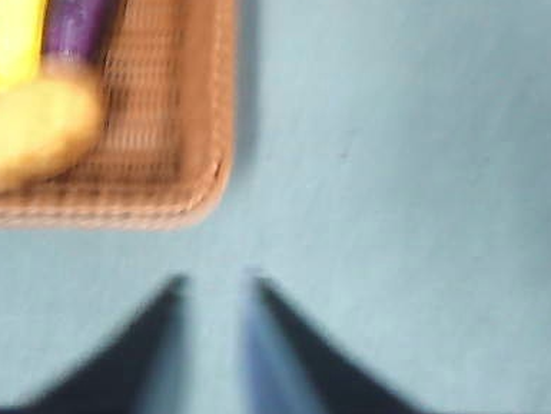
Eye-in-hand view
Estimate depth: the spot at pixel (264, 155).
It's about 45.5 centimetres away.
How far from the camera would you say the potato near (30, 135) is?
The camera is 37.3 centimetres from the potato near (30, 135).
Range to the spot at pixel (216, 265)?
Maybe 43.5 centimetres.
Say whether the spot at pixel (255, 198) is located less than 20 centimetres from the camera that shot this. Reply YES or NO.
NO
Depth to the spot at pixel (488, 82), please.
It's roughly 48.2 centimetres from the lens.
